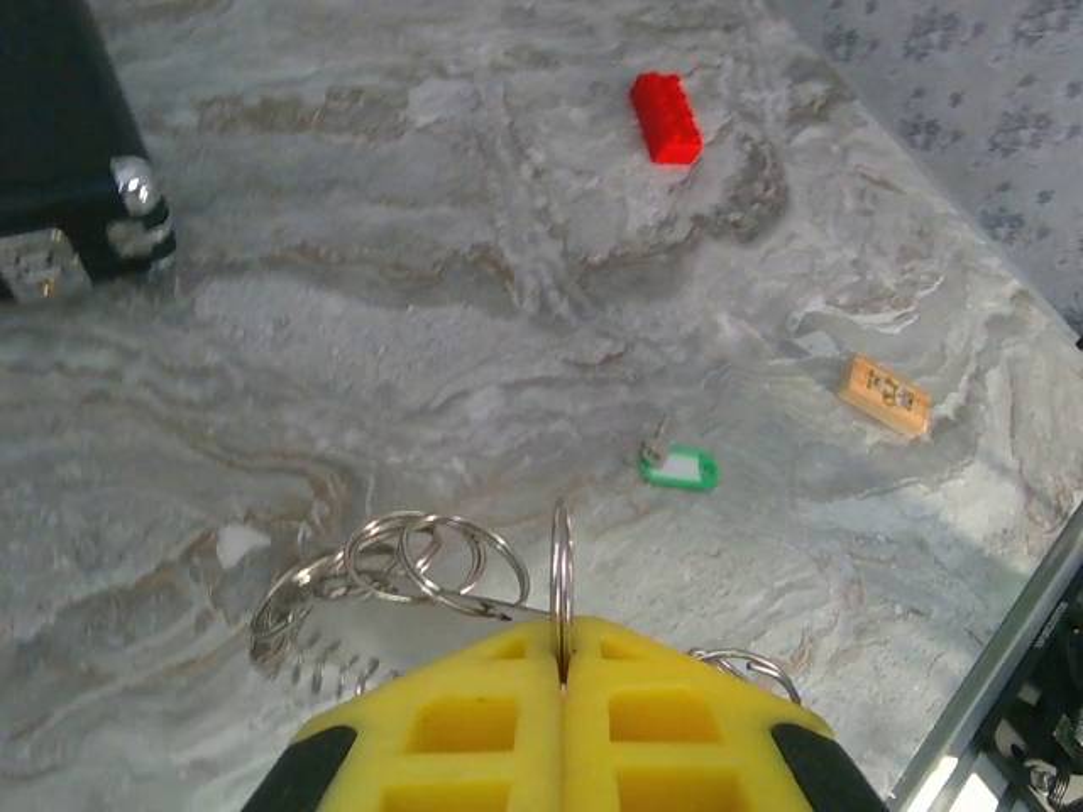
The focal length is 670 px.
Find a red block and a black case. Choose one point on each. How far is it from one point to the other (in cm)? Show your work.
Red block: at (660, 100), depth ≈ 45.0 cm
Black case: at (85, 210), depth ≈ 25.9 cm
Difference in the image plane ≈ 29.0 cm
Depth difference = 45.0 − 25.9 = 19.1 cm
Total distance = √(difference in the image plane² + depth difference²) = √(29.0² + 19.1²) = 34.7 cm
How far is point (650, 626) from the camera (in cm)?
33.2
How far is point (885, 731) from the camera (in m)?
0.351
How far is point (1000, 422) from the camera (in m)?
0.467
